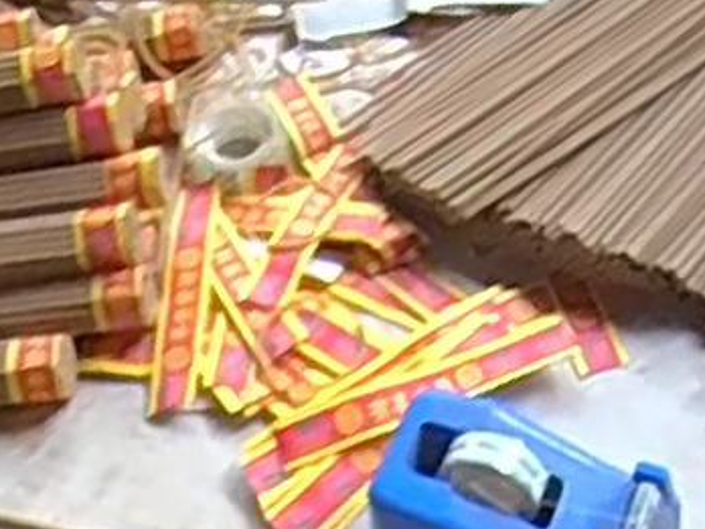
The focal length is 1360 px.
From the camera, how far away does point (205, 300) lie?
22.54 inches

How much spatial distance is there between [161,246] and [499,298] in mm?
147

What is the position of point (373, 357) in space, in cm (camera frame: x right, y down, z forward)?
(0.9, 3.7, 54.5)

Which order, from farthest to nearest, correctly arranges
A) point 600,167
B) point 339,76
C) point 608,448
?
1. point 339,76
2. point 600,167
3. point 608,448

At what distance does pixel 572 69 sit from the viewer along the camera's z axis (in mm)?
604

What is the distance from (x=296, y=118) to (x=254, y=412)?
159 millimetres

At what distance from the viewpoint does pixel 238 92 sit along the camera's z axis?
2.198 ft

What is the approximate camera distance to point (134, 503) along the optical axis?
1.726 feet

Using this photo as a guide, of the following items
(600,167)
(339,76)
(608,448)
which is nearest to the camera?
(608,448)

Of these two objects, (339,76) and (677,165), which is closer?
(677,165)

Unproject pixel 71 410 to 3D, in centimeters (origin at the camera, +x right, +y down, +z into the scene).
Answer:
(-11.0, 5.7, 55.5)

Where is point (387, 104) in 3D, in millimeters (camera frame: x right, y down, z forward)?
(16, -75, 636)

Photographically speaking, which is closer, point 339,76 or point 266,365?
point 266,365

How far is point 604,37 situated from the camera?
619 millimetres

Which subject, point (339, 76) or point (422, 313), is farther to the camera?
point (339, 76)

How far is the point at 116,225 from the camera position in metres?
0.561

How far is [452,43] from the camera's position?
0.662m

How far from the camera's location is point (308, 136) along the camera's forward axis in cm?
62.6

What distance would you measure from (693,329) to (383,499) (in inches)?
6.07

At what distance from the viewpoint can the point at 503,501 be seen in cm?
45.4

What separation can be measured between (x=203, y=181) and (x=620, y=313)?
19.5cm

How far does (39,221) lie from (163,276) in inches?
2.16

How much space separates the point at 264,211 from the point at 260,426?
10.9cm
